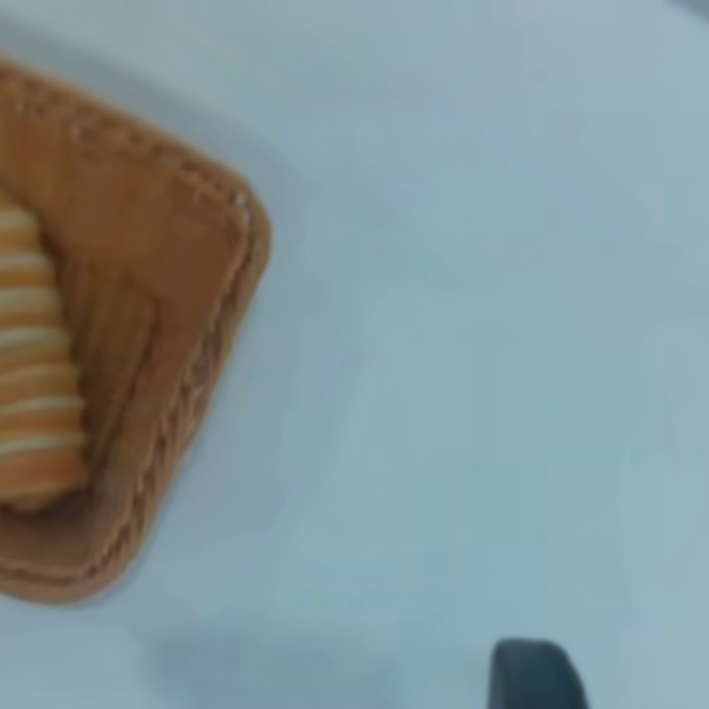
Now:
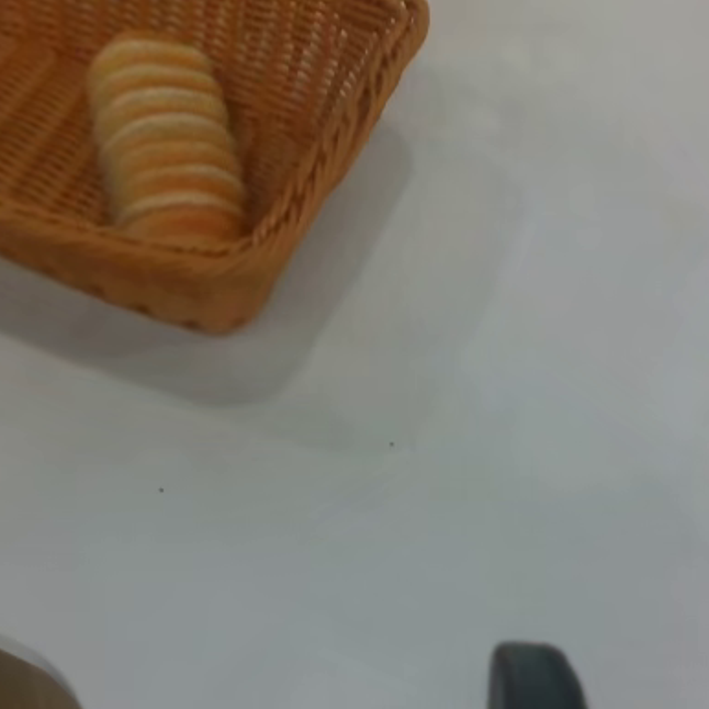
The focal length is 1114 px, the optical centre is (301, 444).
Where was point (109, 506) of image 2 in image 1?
out of view
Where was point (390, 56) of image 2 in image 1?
[231, 295]
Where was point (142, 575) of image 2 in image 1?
out of view
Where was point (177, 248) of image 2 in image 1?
[21, 573]
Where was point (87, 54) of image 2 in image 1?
out of view
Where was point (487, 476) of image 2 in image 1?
[321, 671]
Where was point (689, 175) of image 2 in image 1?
[526, 306]
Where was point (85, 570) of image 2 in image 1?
out of view
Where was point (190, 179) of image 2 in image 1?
[26, 415]
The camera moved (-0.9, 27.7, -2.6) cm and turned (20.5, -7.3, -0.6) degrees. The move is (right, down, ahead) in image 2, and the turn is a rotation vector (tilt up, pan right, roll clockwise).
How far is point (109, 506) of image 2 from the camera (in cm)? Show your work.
In image 1: out of view, so can't triangulate
Estimated depth ~ 47.0 cm
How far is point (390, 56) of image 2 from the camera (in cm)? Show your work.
In image 1: (231, 295)
Lens distortion: small
Without the rotation = (231, 295) rotated by (-20.5, 7.3, 0.6) degrees = (374, 699)
Parallax in y = 699 - 56 = 643 px
Pixels from centre = 699 - 444 = 255 px
Depth = (focal length * move down - pixels from centre * move ahead) / parallax = (1114 * 27.7 - 255 * (-2.6)) / 643 = (30857.8 - (-663)) / 643 = 31520.8 / 643 = 49.0 cm
